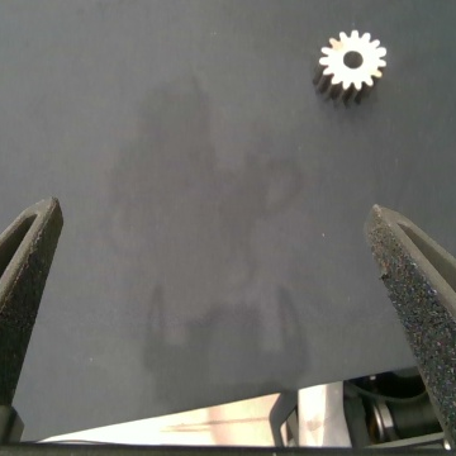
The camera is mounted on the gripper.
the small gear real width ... 4.8 cm.
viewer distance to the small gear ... 33.3 cm.
